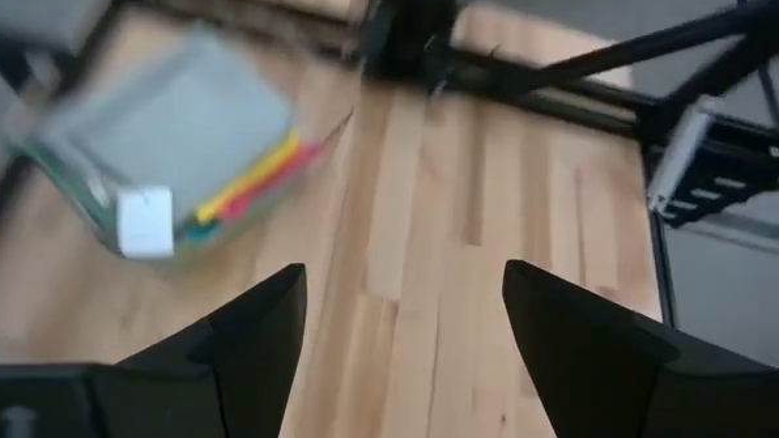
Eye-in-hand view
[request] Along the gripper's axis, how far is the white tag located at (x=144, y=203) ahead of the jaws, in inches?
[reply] about 7.6 inches
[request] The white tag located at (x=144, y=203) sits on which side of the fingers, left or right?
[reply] left
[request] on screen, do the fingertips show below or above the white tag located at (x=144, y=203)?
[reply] below
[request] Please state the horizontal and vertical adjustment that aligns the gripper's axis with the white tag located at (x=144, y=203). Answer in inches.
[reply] left: 6.7 inches, then down: 1.8 inches
